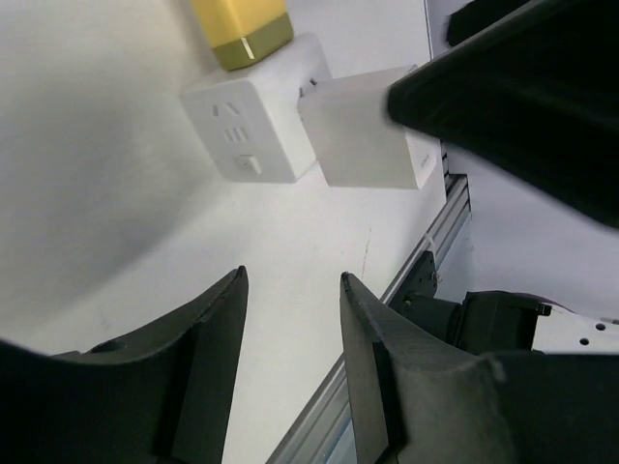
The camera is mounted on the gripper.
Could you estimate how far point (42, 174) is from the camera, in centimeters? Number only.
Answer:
15.9
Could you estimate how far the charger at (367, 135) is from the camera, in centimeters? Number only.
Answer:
18.4
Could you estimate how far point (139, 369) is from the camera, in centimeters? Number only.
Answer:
5.7
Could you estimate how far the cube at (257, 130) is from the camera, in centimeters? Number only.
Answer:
19.0
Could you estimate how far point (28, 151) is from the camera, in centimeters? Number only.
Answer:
15.5
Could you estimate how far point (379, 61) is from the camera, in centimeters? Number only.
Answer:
37.2
